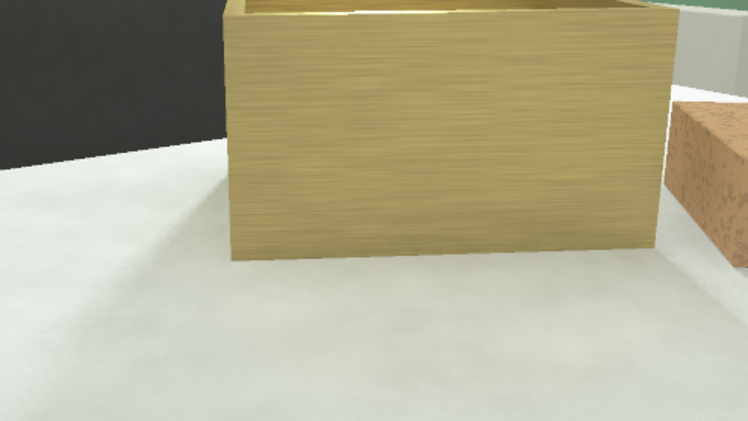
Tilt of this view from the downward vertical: 71°
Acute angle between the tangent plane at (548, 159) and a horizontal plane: 90°
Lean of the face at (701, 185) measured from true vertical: 0°
